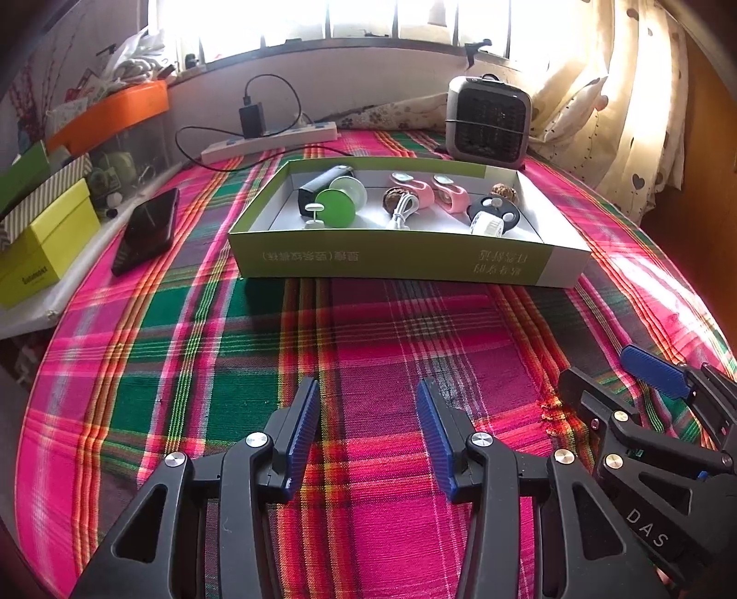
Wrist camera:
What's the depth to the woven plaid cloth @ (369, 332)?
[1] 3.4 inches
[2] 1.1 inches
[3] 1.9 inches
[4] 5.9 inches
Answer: 4
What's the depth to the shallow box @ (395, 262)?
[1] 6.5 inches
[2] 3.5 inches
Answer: 1
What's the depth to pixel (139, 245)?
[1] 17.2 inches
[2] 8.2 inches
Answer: 2
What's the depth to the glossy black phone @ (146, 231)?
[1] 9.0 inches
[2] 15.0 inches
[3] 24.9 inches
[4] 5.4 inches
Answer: 1
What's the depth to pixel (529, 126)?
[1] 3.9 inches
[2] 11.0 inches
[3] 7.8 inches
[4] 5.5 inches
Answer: 2
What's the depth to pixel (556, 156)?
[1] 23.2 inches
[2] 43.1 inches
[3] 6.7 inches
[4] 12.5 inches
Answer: 1
